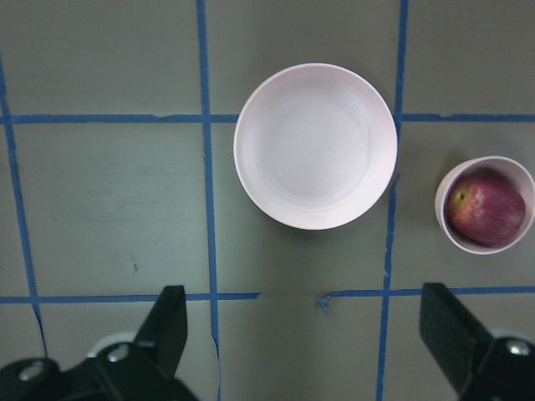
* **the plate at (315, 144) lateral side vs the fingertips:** right
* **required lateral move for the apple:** right
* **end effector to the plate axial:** 35.1 cm
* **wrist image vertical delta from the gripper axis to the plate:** 3.7 cm up
